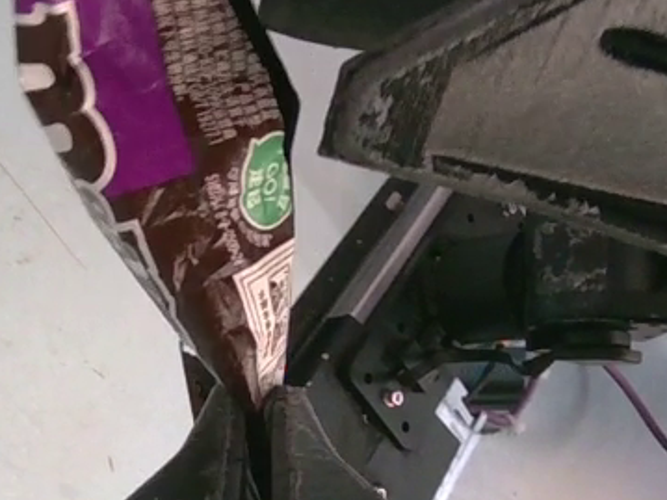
Please tell me the depth of pixel (376, 186) as seen from the camera.
Answer:
485 mm
Please tell me the depth of pixel (25, 261) as seen from the camera.
Answer:
326 mm
Please tell me the depth of pixel (407, 116) as seen from the camera.
Answer:
106 mm
Please tell me the depth of pixel (78, 25) as seen from the camera.
Answer:
111 mm
